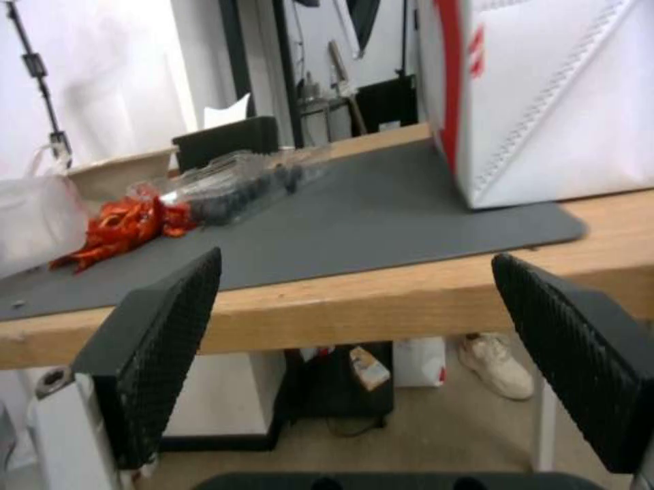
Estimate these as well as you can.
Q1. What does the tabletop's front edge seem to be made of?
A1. It seems to be made of light-coloured wood.

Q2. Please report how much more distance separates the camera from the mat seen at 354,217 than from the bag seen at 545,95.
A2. 7.7 centimeters.

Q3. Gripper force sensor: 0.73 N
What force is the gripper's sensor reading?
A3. The gripper's force sensor reads 0.73 N.

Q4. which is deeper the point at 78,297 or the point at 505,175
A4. The point at 78,297.

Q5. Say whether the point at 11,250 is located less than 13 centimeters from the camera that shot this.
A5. No.

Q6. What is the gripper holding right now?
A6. Nothing, it's empty.

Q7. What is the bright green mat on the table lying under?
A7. The mat is dark grey, not green; a white and red object sits on it.

